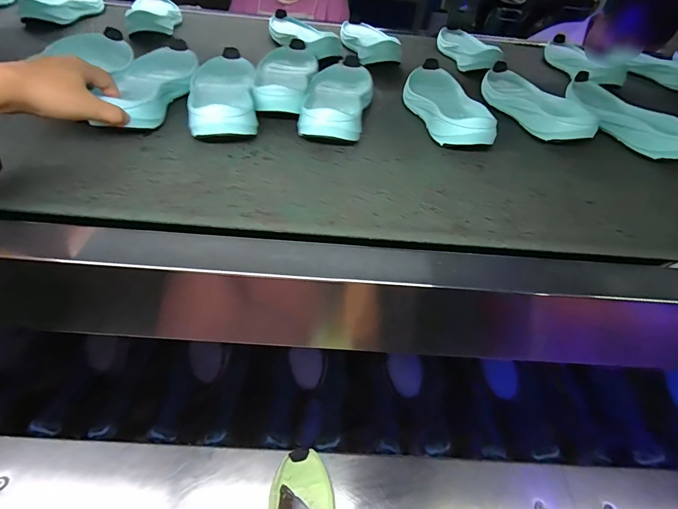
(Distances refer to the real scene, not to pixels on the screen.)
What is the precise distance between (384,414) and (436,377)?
133mm

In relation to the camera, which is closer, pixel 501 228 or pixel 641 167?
pixel 501 228

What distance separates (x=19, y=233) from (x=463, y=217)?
0.416 meters

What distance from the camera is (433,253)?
0.313m

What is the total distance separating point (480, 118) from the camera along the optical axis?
1.437 ft

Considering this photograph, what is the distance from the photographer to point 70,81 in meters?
0.327

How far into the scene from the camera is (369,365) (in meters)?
0.735

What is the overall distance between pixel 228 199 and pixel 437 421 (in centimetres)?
58.6

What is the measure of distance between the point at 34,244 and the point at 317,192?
282 millimetres

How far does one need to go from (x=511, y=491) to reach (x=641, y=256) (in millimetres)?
422

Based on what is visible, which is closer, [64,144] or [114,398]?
[64,144]

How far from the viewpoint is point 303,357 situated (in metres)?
0.713

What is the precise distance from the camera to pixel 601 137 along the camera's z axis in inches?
19.89

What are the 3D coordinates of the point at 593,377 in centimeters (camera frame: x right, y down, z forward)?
(48.4, 23.3, 70.3)

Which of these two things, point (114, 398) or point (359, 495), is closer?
point (359, 495)

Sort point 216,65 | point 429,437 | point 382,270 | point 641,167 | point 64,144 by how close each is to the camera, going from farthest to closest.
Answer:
point 429,437 > point 216,65 > point 641,167 > point 64,144 > point 382,270

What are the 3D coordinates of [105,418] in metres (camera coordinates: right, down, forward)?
(-0.416, 0.291, 0.658)

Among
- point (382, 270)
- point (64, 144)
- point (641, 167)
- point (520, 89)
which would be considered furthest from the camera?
point (520, 89)

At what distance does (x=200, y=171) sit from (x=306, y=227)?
137 mm

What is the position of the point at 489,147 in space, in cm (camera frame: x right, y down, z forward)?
(19.0, -13.5, 46.4)

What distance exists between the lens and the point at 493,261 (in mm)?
312

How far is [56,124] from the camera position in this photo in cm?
39.4

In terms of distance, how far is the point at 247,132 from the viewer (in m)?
0.425
